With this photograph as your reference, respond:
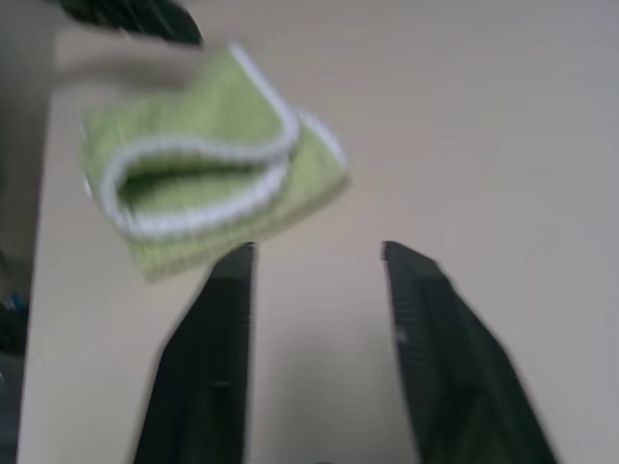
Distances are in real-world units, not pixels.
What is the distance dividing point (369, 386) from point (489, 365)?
114mm

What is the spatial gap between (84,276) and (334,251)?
0.434 ft

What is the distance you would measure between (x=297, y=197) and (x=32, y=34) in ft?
3.107

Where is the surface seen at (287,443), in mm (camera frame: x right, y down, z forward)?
(-8, 78, 179)

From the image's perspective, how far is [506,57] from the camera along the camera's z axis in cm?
37.2

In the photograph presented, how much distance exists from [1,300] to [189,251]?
1183 millimetres

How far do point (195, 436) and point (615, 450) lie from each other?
15.4 cm

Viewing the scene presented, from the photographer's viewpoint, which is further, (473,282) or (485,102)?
(485,102)

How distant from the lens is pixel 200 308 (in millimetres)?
95

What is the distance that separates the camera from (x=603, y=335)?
7.63 inches

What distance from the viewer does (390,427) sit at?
0.180m

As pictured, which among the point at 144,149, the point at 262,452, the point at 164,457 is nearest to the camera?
the point at 164,457

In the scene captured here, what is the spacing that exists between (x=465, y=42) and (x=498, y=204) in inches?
7.94

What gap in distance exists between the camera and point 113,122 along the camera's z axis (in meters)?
0.277

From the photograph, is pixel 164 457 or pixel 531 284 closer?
pixel 164 457

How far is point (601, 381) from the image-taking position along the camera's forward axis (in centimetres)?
17.9

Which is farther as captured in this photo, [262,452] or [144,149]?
[144,149]

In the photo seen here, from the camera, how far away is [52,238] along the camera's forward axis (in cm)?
27.7

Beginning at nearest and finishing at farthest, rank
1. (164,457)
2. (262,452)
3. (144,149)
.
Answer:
1. (164,457)
2. (262,452)
3. (144,149)

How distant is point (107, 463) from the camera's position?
0.175m

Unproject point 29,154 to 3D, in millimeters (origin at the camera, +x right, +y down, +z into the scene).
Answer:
(-642, -178, 1072)

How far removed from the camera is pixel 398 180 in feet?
0.924

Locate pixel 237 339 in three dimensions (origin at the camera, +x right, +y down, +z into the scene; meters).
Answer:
(-0.013, 0.019, 0.087)
